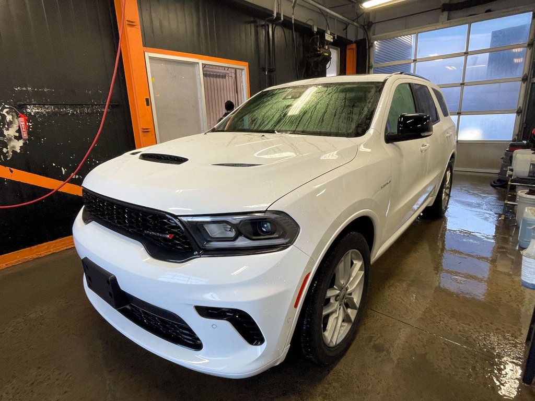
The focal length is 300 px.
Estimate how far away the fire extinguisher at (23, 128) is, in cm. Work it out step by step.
Edge pixels: (22, 113), (24, 140)
Real size ≈ 27.1 cm
Size in pixels = √((24 - 22)² + (140 - 113)²) = 27 px
Depth = focal length × real size / size in pixels = 300 × 27.1 / 27 = 301.1 cm
